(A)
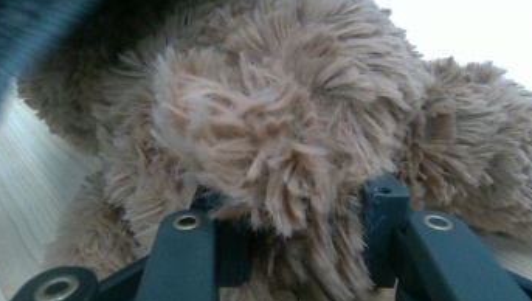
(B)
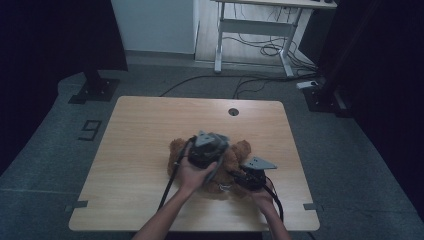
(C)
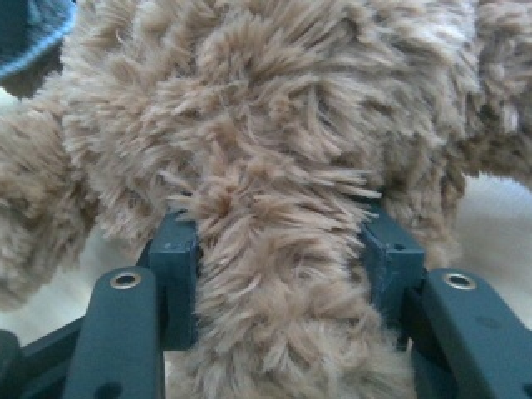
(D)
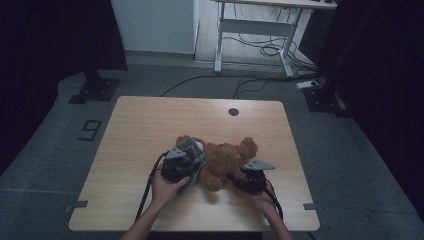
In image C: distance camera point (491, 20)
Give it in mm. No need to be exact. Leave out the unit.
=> 82
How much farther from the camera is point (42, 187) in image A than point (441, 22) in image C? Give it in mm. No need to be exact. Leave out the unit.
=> 130
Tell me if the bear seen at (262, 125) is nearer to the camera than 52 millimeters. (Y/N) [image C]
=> N
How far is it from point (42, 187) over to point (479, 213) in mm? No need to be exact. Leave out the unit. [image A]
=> 238
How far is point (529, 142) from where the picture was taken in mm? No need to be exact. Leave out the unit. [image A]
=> 116
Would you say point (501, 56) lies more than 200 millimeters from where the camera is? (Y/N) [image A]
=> Y
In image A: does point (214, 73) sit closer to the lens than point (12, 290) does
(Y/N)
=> Y
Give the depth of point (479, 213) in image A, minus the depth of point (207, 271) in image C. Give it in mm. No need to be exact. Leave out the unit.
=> 66
